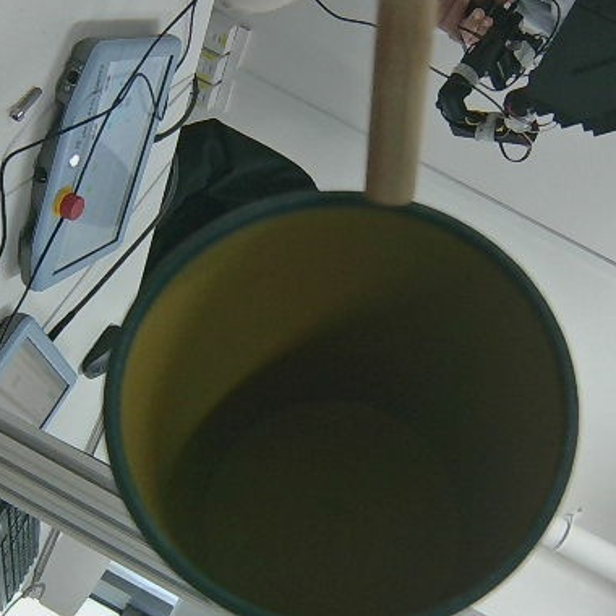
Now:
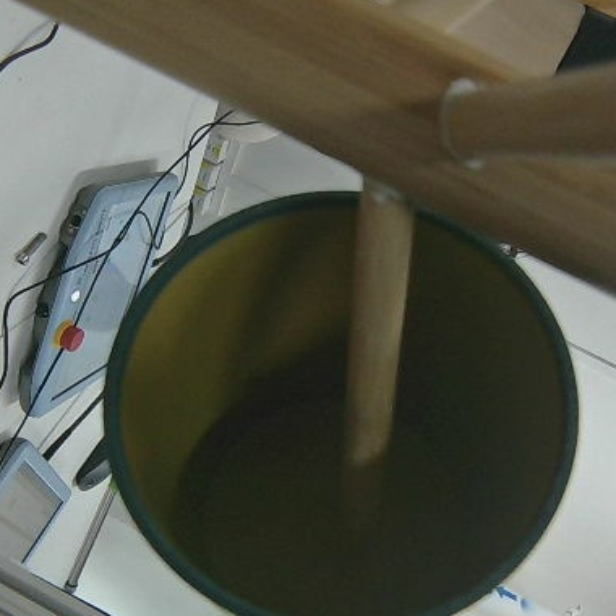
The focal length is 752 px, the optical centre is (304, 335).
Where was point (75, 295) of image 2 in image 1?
[74, 160]
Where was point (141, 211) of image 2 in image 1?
[141, 73]
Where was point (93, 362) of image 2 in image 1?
[95, 238]
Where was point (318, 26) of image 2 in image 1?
out of view
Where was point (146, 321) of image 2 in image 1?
moved
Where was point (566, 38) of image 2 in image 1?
out of view
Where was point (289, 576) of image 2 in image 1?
[301, 270]
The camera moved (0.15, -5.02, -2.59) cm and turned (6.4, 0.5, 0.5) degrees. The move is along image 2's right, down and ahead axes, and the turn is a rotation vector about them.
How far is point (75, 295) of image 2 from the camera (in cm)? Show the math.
Same point in image 1: (74, 160)
Lens distortion: small
Without the rotation = (74, 160) rotated by (-6.4, -0.5, -0.5) degrees = (70, 248)
Disparity in y = 248 − 295 = -47 px
Pixels from centre = 248 − 335 = -87 px
Depth = (focal length × move down − pixels from centre × move ahead) ÷ disparity = (752 × (-5.02) − (-87) × (-2.59)) ÷ (-47) = (-3775.04 − 225.33) ÷ (-47) = -4000.37 ÷ (-47) = 85.1 cm
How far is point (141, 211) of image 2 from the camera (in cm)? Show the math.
Same point in image 1: (141, 73)
Lens distortion: small
Without the rotation = (141, 73) rotated by (-6.4, -0.5, -0.5) degrees = (138, 165)
Disparity in y = 165 − 211 = -46 px
Pixels from centre = 165 − 335 = -170 px
Depth = (focal length × move down − pixels from centre × move ahead) ÷ disparity = (752 × (-5.02) − (-170) × (-2.59)) ÷ (-46) = (-3775.04 − 440.3) ÷ (-46) = -4215.34 ÷ (-46) = 91.6 cm
